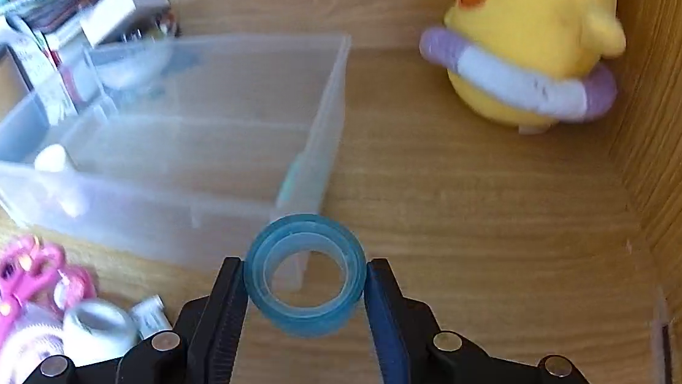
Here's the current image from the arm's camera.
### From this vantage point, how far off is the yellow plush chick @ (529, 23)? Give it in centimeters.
The camera is 19.2 centimeters from the yellow plush chick @ (529, 23).

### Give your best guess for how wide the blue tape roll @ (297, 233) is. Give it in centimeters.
My estimate is 3.8 centimeters.

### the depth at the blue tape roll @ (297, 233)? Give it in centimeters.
It's about 12.2 centimeters away.

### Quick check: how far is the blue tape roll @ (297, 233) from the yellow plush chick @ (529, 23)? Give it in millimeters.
About 197 millimeters.

